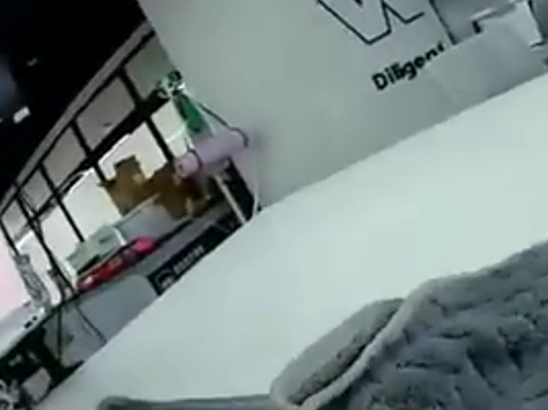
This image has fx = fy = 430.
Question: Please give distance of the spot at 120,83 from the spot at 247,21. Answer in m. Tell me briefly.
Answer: As the crow flies, the spot at 120,83 to the spot at 247,21 is 1.85 m.

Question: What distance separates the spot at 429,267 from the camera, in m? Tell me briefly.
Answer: The camera sees the spot at 429,267 at a depth of 0.36 m.

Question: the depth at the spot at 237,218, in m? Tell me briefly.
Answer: The spot at 237,218 appears at a camera distance of 2.98 m.

